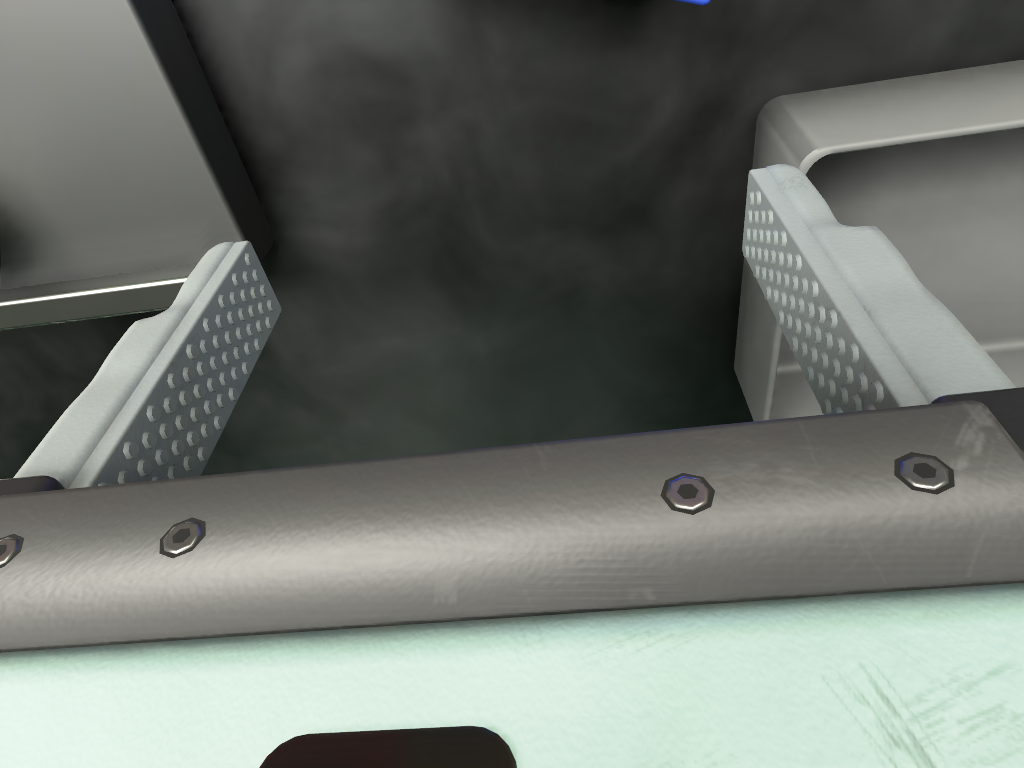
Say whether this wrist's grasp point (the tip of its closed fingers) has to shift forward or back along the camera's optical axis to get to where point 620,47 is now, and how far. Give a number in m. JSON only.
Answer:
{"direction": "forward", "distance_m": 0.070}

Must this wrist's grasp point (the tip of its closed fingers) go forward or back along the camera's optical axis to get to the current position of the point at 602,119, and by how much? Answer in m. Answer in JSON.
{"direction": "forward", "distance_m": 0.086}

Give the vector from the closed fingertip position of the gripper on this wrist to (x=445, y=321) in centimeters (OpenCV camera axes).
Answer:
(-2.7, 0.4, 14.6)

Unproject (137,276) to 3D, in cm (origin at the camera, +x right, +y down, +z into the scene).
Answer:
(-14.2, -4.1, 24.6)

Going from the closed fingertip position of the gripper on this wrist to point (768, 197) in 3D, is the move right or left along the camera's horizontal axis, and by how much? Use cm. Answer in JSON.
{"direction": "right", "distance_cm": 5.4}

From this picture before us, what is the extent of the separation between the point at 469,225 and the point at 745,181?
0.357 feet

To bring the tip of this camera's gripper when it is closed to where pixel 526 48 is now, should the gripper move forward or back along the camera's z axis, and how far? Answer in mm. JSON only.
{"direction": "forward", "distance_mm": 71}

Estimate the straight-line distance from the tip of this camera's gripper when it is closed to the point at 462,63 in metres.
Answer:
0.109

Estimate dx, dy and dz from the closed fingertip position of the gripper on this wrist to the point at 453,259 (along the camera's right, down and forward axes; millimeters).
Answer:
(-21, -21, 125)

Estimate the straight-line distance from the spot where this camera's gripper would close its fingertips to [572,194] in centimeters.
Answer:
11.6

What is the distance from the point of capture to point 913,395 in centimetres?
8.2

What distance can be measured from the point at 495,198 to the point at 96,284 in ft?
0.511

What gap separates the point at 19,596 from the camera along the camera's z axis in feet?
0.208

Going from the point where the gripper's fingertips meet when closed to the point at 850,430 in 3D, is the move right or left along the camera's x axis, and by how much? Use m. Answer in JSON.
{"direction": "right", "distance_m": 0.037}

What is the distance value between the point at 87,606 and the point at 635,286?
248mm

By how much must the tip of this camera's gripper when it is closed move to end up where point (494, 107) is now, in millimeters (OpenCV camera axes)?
(-3, -67, 84)

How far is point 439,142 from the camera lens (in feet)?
0.792

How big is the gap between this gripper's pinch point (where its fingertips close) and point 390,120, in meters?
0.116

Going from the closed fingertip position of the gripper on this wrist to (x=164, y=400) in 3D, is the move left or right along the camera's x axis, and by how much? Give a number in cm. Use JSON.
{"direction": "left", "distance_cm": 5.7}

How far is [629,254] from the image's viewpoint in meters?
0.271
